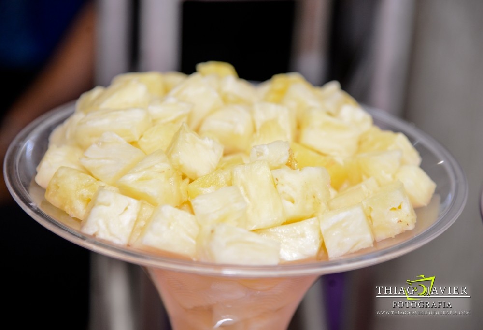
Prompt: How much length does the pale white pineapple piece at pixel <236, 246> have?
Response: 3.5 centimeters

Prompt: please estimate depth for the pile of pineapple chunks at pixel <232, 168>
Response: 35.1 centimeters

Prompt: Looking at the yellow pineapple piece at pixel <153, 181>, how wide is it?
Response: 3.1 centimeters

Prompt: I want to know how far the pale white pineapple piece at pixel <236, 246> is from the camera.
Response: 31.4 centimeters

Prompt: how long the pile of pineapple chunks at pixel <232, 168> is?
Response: 19.1 centimeters

